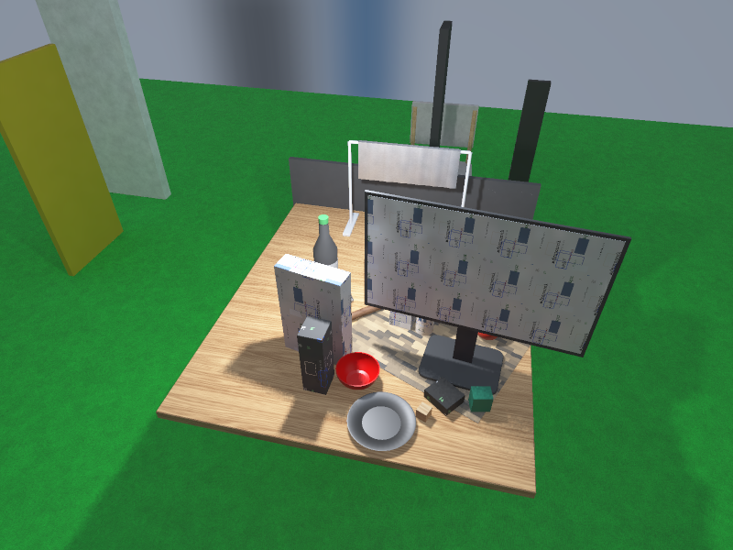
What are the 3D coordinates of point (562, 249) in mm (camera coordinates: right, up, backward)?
(429, 55, -1086)

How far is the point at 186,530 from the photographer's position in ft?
6.278

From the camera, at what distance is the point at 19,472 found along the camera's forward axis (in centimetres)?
209.7

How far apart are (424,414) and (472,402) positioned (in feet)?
0.422

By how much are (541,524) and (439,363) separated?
1016 mm

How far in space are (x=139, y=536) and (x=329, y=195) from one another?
1.516m

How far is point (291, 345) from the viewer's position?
1447 mm

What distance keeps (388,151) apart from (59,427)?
194.1 cm

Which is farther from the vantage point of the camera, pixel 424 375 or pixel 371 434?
pixel 424 375

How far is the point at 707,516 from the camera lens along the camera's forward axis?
1.960 meters

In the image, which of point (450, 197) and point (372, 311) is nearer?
point (372, 311)

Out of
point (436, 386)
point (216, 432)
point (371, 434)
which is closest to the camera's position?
point (371, 434)

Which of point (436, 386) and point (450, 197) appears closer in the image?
point (436, 386)

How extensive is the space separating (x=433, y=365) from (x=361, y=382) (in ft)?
0.695

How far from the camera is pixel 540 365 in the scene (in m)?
2.566

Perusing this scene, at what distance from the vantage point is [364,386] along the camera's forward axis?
1298 mm

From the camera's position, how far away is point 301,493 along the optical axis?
202.9cm

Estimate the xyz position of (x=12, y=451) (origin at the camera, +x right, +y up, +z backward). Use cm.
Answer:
(-155.3, -77.4, -217.3)

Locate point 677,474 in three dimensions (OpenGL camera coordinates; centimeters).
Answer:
(131.8, -84.4, -209.9)

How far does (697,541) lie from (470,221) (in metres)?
1.711

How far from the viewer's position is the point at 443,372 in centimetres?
137.8

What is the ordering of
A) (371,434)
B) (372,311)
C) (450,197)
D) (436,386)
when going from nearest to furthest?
(371,434) < (436,386) < (372,311) < (450,197)

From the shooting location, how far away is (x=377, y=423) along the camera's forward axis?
1.257 meters
